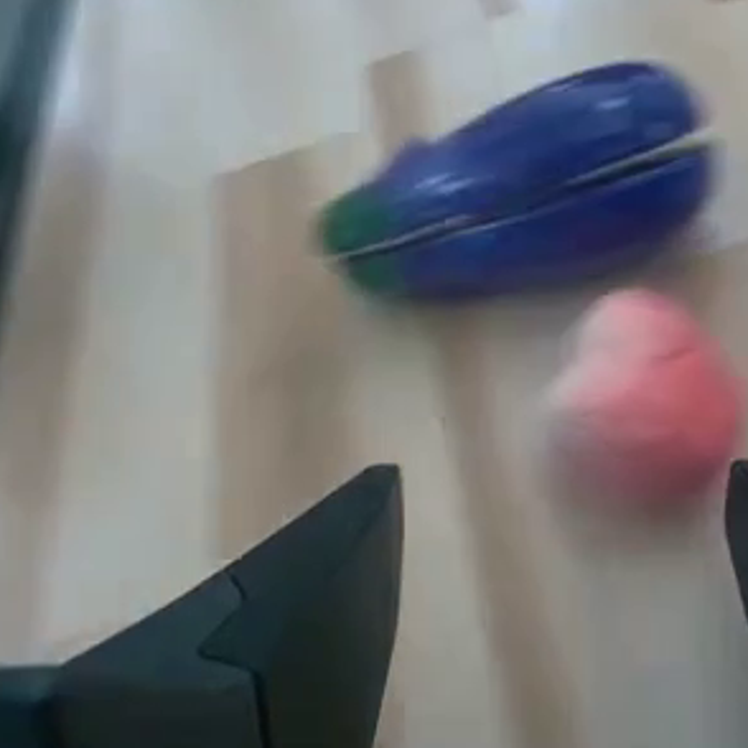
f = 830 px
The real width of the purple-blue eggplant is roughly 3.4cm.
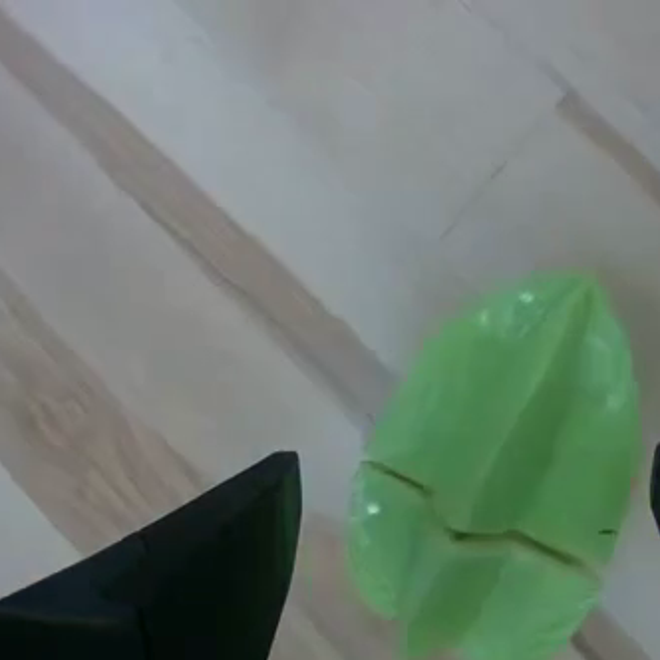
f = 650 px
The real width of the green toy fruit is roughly 4.8cm.
